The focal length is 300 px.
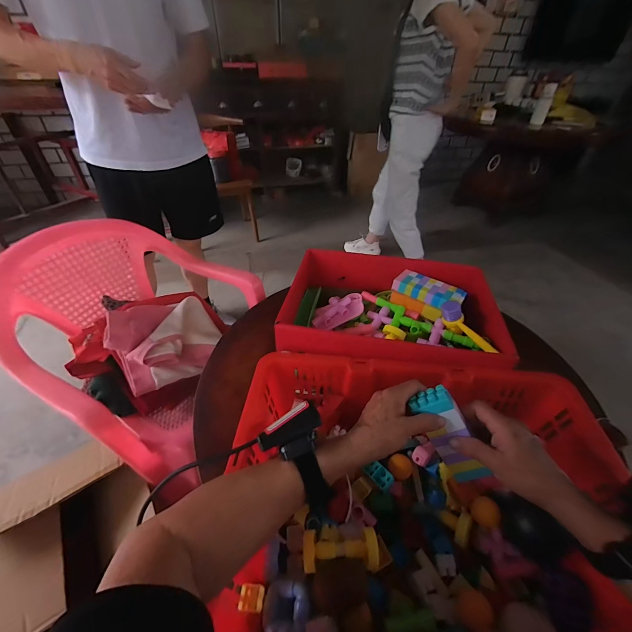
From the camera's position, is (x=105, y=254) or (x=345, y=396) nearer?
(x=345, y=396)

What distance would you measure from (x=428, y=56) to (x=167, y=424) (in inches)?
55.82

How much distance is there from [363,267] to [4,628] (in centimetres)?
92.2

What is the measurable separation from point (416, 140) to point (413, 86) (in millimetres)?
193

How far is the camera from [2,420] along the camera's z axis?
1089 millimetres

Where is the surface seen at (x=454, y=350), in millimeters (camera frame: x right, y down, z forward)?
(218, 54, 480)

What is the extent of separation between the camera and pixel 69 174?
2.149 meters

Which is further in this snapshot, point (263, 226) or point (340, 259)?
point (263, 226)

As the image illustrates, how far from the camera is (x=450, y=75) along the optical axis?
1078mm

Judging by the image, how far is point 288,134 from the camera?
226.0 centimetres

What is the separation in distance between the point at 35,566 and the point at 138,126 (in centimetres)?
103.3

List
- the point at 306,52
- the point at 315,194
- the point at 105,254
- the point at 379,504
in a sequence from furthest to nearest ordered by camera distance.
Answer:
the point at 315,194, the point at 306,52, the point at 105,254, the point at 379,504

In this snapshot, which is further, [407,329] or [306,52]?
[306,52]

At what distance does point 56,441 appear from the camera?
1.045m

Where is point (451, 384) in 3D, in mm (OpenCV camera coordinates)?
(207, 105, 466)

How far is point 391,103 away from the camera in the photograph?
1.234 meters

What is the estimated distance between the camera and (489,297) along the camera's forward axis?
1.920 ft

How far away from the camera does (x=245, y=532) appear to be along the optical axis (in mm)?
276

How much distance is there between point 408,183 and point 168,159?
98.3cm

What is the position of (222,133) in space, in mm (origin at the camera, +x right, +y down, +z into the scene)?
(-520, -1011, 1688)

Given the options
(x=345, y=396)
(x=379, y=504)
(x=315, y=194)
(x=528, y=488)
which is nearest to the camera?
(x=528, y=488)

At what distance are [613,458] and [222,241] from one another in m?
2.052

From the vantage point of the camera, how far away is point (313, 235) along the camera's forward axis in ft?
7.080
